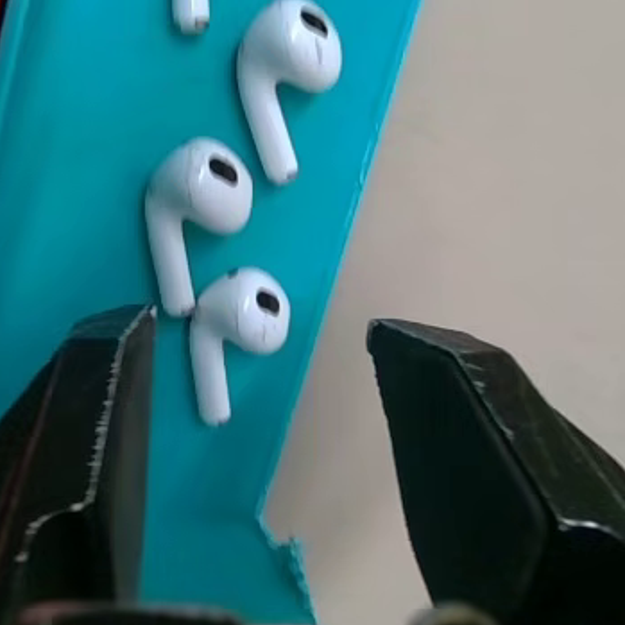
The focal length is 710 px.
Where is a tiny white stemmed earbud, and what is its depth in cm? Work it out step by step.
Position in the image: (242, 310)
Endpoints: (195, 384), (271, 278)
Span in the image = sqrt((271 - 195)**2 + (384 - 278)**2) = 130 px
Real span ~ 2.4 cm
Distance = focal length * real span / span in the image = 710 * 2.4 / 130 = 13.1 cm
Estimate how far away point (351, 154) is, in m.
0.135
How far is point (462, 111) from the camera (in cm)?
14.7
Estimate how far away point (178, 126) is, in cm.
12.1
